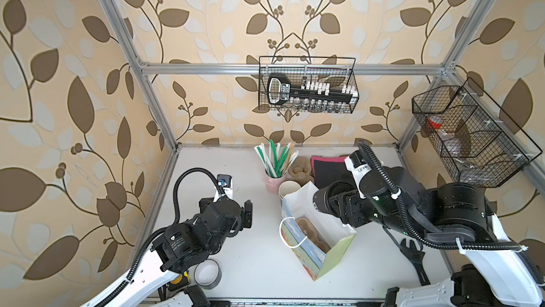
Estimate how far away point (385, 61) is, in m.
0.920
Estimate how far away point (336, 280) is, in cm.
82.3
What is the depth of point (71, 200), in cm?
65.3
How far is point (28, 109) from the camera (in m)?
0.541
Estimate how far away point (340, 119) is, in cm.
114.1
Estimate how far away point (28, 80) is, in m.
0.538
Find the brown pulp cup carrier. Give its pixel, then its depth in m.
(309, 229), 0.906 m
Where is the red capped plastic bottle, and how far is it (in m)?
(434, 121), 0.889 m
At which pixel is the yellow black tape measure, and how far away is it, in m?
(179, 281), 0.795 m
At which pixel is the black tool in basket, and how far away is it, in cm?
(279, 90), 85.7 cm
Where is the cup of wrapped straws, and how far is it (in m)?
(275, 160), 0.991 m
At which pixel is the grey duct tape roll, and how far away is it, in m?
(207, 274), 0.841 m
